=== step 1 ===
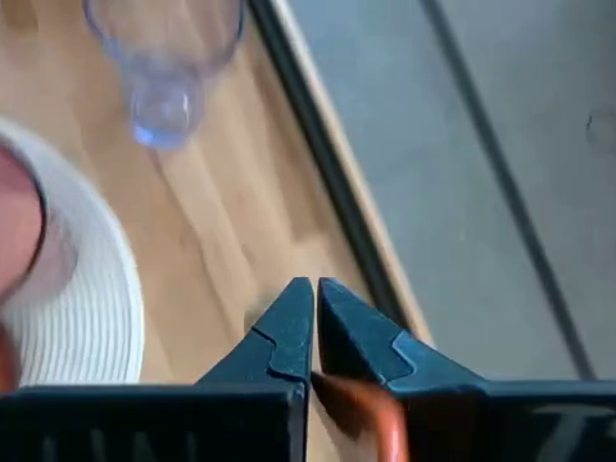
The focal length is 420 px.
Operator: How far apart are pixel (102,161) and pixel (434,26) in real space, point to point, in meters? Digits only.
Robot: 1.62
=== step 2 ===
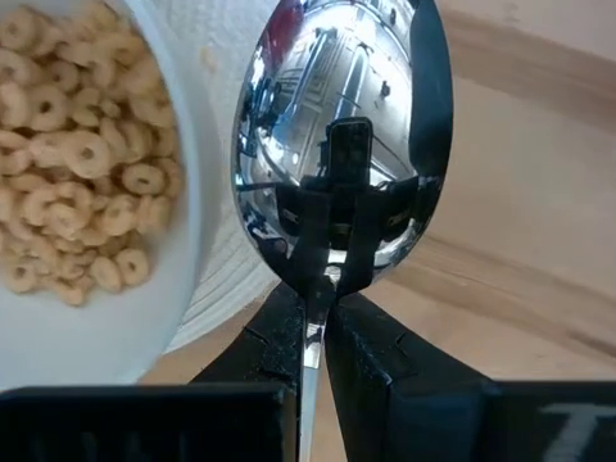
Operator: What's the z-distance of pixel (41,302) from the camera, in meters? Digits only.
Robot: 0.17
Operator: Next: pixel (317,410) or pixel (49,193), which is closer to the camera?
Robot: pixel (49,193)
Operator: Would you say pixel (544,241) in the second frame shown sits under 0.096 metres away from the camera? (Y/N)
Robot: N
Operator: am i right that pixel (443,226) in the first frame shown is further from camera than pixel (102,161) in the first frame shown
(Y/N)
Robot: Y
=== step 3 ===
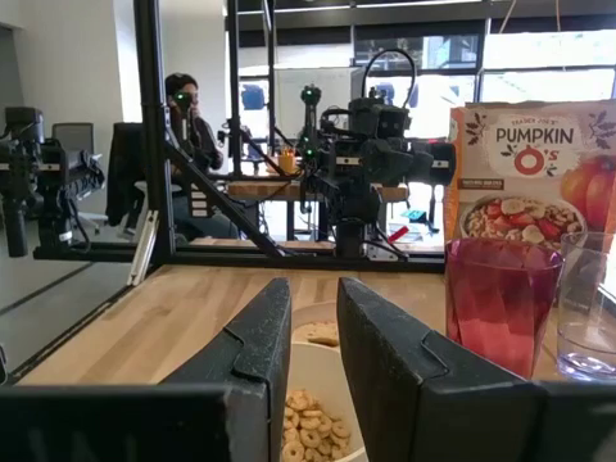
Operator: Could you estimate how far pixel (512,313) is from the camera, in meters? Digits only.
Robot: 0.35
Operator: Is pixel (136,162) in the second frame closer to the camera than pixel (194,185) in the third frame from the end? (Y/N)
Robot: Y
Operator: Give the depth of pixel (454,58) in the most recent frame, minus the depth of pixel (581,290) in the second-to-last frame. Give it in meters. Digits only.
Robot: 4.56
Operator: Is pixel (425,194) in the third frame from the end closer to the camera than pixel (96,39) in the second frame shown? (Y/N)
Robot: N
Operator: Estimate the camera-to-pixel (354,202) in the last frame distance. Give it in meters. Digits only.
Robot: 0.79
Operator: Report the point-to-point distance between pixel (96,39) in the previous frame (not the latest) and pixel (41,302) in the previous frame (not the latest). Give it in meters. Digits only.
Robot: 0.11
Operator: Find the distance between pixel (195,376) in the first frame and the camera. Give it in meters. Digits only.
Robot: 0.33
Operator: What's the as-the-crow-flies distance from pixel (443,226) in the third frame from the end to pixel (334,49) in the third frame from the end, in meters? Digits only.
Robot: 0.74
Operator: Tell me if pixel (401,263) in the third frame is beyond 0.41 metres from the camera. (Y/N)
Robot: Y
